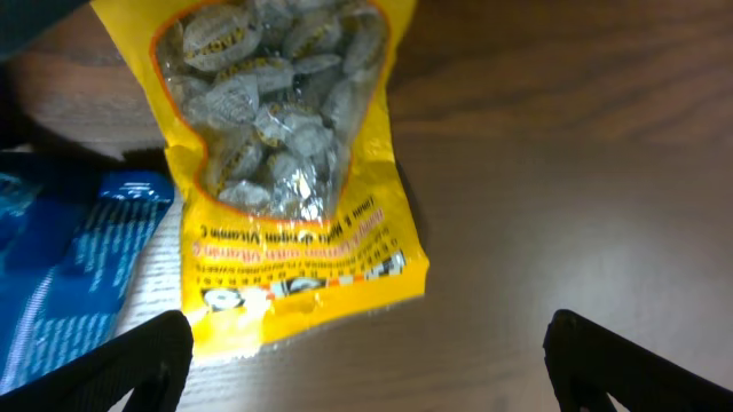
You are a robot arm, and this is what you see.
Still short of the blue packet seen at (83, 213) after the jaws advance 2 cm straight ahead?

yes

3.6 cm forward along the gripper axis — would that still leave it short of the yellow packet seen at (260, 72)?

yes

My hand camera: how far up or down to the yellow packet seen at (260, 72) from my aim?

6.0 cm up

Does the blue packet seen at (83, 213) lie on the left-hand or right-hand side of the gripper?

left

